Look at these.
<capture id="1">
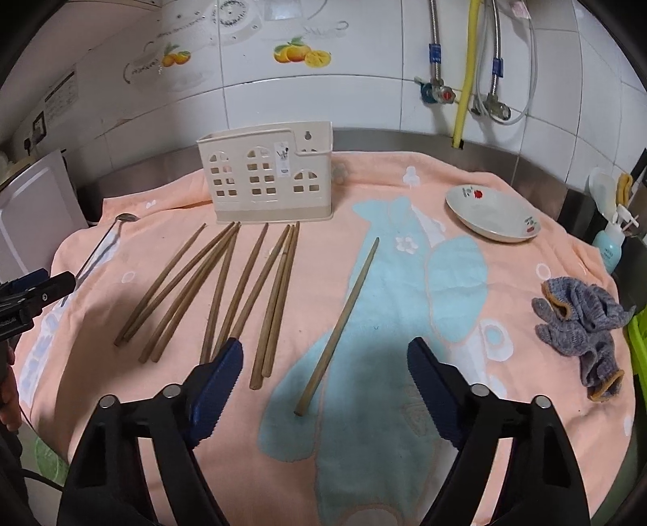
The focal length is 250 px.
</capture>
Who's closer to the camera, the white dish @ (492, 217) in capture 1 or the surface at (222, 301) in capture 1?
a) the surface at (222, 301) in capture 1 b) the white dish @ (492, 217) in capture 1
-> a
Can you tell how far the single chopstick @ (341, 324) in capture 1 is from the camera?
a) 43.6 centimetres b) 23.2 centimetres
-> b
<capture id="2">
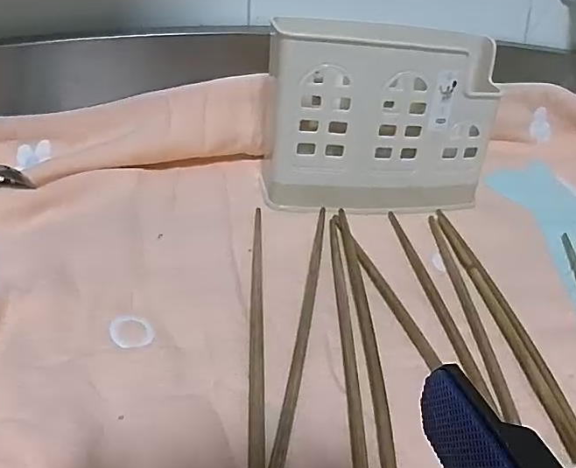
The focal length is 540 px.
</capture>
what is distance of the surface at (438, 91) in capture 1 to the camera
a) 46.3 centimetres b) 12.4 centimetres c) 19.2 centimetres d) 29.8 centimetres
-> d
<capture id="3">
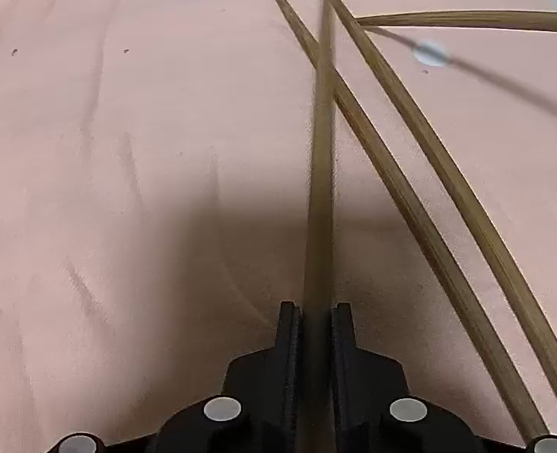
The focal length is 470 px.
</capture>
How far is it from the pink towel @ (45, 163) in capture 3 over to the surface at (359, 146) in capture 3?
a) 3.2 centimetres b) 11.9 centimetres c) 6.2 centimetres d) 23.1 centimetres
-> b
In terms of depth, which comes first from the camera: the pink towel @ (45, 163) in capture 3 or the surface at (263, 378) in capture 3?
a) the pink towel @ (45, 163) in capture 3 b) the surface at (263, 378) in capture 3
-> b
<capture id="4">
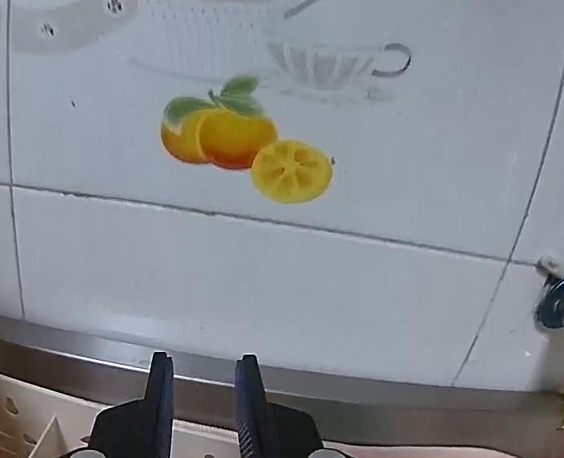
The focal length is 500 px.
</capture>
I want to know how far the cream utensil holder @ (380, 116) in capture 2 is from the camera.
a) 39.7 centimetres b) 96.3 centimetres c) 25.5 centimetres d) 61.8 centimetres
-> a
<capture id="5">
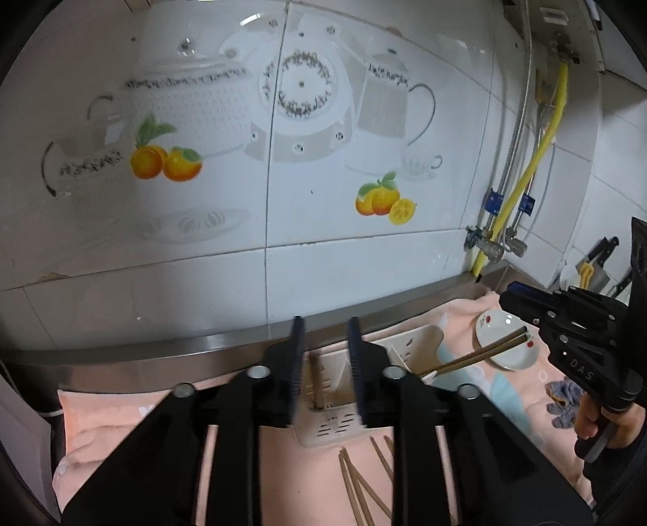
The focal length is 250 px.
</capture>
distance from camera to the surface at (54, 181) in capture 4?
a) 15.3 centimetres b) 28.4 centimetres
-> b
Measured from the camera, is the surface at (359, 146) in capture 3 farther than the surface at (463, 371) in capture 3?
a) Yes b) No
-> a
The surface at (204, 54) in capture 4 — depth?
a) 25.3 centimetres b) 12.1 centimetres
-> a
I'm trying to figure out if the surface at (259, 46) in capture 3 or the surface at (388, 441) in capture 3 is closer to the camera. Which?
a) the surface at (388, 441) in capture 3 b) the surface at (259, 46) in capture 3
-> a
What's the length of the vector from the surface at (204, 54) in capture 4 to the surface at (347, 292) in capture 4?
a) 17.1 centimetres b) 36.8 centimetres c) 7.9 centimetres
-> a
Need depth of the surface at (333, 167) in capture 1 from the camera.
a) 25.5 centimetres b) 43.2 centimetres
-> b
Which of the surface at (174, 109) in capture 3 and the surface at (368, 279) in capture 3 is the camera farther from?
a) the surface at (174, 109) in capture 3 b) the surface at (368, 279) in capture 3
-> a
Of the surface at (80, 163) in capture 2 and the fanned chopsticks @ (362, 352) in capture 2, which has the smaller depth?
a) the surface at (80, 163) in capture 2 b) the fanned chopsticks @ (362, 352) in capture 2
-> b
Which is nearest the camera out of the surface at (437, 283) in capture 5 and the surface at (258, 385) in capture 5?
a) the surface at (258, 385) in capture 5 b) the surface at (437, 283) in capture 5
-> a
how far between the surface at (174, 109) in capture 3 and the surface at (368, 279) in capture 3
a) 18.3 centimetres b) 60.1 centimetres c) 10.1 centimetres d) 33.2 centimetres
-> c
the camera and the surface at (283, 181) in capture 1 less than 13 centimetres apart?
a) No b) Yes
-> a
